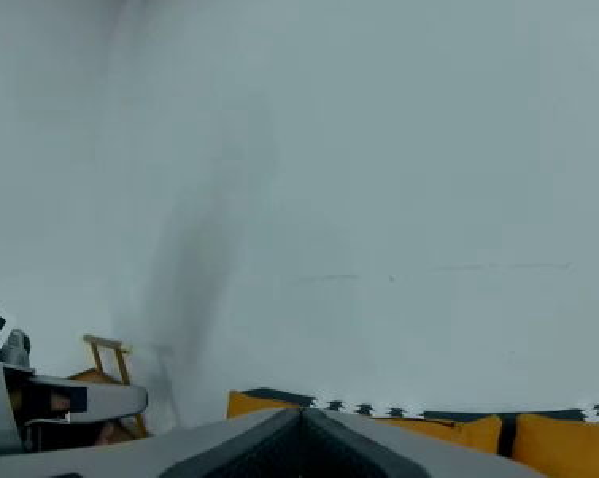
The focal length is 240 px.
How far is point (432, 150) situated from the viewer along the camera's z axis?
1.394 ft

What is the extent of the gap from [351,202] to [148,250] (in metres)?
0.67

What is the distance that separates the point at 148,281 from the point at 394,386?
31.79 inches

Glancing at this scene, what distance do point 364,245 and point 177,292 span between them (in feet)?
1.85

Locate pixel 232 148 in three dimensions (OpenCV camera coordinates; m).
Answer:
(-0.169, -0.236, 0.611)

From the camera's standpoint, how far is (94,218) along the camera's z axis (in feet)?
2.75

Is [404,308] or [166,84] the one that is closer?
[404,308]

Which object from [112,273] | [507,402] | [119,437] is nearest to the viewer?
[507,402]

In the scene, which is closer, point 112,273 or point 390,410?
point 390,410

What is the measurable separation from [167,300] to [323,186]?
1.924 feet

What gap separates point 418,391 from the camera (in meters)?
0.40

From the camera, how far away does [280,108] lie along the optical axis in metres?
0.56

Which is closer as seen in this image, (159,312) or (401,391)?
(401,391)

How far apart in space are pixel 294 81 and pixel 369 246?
428 millimetres

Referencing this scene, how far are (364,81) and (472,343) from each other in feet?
1.88

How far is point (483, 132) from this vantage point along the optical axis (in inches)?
15.21

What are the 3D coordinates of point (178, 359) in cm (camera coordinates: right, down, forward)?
(-40.4, 38.3, 67.6)

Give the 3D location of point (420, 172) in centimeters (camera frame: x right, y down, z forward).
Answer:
(22.5, -13.2, 43.3)

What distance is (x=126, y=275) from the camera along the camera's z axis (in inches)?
31.26

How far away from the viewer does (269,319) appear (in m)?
0.55

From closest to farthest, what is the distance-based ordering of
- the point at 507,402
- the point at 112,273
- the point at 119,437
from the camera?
the point at 507,402 → the point at 119,437 → the point at 112,273

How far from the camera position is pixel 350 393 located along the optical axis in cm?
45.3

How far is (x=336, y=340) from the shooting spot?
47.9 cm
